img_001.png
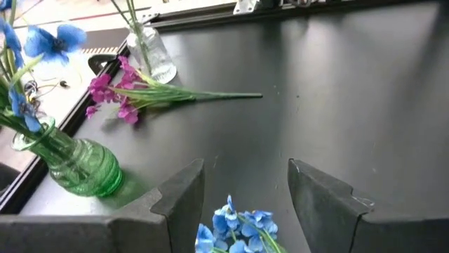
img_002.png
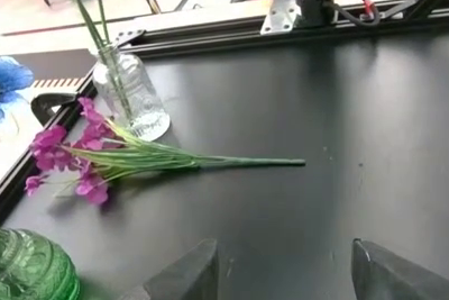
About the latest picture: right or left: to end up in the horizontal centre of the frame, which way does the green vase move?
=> Right
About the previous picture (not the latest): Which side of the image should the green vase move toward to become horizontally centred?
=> Right
